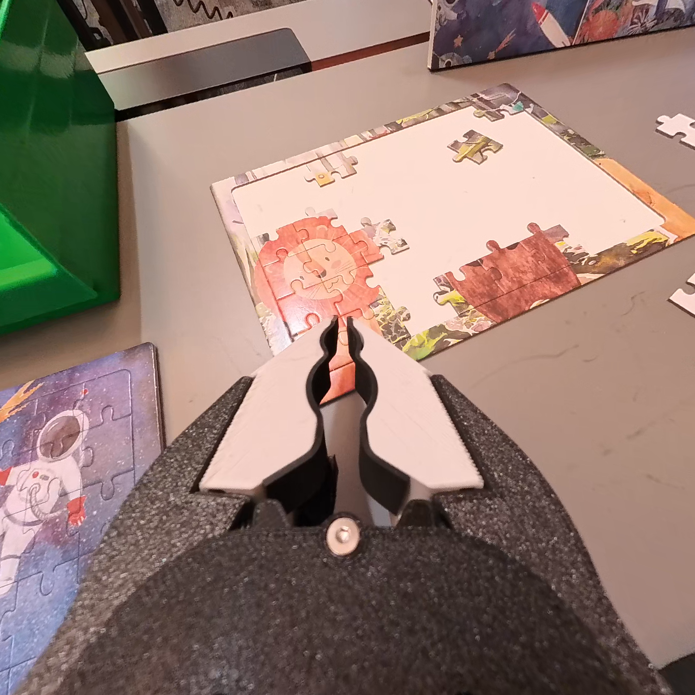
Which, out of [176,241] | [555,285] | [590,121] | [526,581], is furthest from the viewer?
[590,121]

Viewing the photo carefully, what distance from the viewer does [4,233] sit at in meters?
0.238

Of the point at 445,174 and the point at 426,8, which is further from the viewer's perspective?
the point at 426,8

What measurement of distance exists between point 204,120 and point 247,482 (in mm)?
363

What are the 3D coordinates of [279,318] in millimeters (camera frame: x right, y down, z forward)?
(-45, -19, 193)

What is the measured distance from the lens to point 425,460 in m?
0.069

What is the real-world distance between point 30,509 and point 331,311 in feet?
0.625

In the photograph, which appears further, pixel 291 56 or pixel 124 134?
pixel 291 56

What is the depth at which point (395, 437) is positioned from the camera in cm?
7.5

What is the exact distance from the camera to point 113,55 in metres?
0.359

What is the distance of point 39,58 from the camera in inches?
7.55

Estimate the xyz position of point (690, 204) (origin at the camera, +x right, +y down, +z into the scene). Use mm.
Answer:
(247, -103, 210)

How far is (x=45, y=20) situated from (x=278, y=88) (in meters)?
0.179

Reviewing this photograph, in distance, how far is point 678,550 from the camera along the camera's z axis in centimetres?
13.0

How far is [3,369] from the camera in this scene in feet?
0.622

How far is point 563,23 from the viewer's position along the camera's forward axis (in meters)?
0.287

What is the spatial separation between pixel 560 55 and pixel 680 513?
0.415 metres
